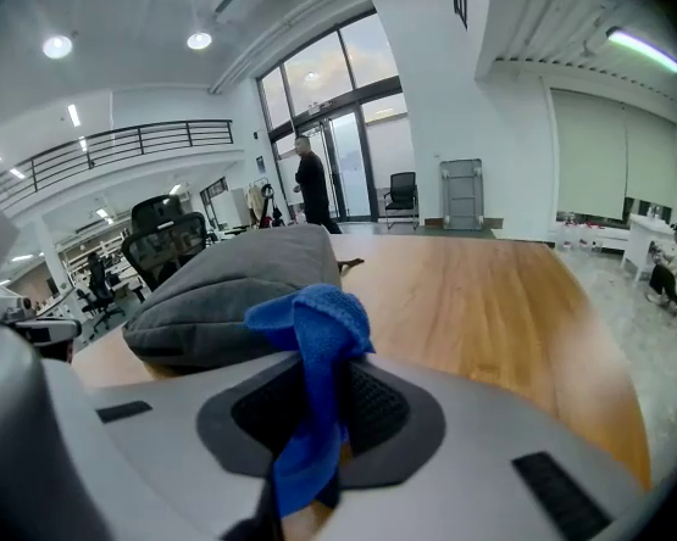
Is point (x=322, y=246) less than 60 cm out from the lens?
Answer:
Yes
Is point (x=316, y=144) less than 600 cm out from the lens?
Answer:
Yes
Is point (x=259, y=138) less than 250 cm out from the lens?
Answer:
No
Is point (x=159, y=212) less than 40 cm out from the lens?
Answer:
No
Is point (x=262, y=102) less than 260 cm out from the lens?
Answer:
No
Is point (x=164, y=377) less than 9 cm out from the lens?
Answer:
No
